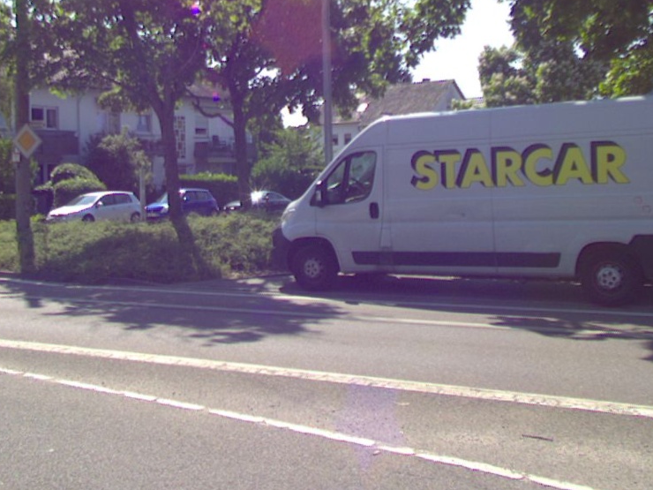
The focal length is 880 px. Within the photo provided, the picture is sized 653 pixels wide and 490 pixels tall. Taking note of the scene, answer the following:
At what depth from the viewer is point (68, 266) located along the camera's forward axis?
15.3 metres

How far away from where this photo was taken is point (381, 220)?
40.1ft

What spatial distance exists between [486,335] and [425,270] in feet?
10.3

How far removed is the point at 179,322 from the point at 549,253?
466 cm

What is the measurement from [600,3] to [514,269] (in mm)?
3930

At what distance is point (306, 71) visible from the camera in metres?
24.1

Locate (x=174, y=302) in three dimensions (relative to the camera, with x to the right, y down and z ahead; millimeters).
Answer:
(-2157, 779, 12272)

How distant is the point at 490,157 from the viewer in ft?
37.8

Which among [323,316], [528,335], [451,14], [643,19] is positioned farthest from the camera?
[451,14]

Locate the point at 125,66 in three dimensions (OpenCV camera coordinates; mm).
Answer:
(-4003, -3441, 17044)

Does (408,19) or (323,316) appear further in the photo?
(408,19)

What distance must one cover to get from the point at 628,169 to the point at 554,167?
2.79 feet

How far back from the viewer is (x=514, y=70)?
1437 inches

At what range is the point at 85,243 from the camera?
55.1 feet

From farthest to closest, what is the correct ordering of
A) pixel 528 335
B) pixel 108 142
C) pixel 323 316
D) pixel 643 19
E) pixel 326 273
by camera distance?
pixel 108 142 > pixel 643 19 > pixel 326 273 > pixel 323 316 > pixel 528 335

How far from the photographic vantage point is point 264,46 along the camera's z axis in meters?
24.7

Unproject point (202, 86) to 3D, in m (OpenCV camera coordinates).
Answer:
(-3.99, -4.88, 27.56)

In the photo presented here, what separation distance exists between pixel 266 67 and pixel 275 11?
406 centimetres

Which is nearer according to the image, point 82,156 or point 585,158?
point 585,158

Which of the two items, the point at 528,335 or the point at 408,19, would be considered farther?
the point at 408,19

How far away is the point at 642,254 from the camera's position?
10817mm

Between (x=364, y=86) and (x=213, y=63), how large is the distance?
4.77 meters

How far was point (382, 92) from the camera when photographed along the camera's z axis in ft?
88.4
